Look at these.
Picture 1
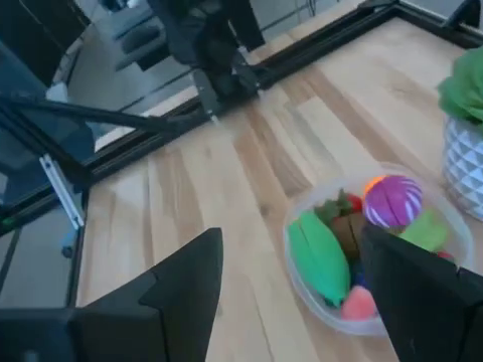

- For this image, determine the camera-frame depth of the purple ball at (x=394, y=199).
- Approx. 29.4 centimetres.
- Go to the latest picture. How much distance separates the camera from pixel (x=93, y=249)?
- Approx. 57.7 centimetres.
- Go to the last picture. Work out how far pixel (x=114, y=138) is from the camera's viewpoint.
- Approx. 79.3 centimetres.
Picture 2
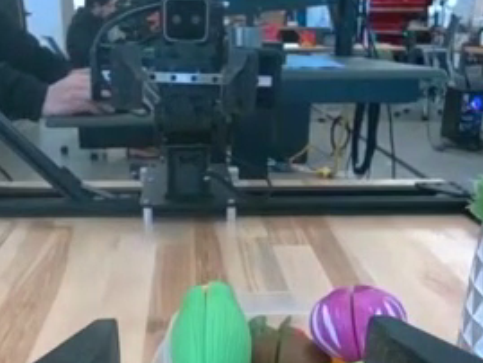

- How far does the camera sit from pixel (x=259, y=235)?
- Approx. 69.5 centimetres.
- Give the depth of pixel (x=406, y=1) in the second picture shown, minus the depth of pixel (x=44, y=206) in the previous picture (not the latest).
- 465.6 centimetres.
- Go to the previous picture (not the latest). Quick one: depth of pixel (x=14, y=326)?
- Approx. 3.7 centimetres.
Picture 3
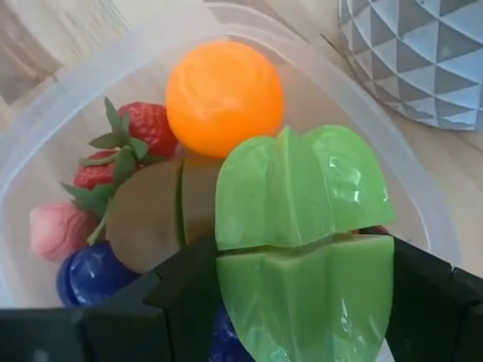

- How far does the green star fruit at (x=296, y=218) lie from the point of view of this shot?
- Approx. 8.2 centimetres.
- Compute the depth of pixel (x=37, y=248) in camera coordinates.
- Approx. 14.6 centimetres.
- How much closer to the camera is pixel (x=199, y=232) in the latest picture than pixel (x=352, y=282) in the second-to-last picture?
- 45.3 centimetres.
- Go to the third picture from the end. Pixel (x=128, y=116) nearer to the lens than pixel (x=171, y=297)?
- No.
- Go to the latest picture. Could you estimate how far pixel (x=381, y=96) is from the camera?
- Approx. 16.3 centimetres.
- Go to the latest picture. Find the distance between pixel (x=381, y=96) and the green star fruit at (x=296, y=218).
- Approx. 11.2 centimetres.
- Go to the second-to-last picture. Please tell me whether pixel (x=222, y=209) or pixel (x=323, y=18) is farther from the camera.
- Pixel (x=323, y=18).
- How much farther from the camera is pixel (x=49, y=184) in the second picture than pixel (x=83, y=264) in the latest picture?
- 67.1 centimetres.
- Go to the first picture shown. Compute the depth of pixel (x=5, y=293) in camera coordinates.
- Approx. 205.5 centimetres.
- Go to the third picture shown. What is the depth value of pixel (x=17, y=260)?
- Approx. 18.4 centimetres.
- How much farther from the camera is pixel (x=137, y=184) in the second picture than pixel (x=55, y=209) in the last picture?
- 71.7 centimetres.
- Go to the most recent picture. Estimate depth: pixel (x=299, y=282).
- Approx. 8.1 centimetres.
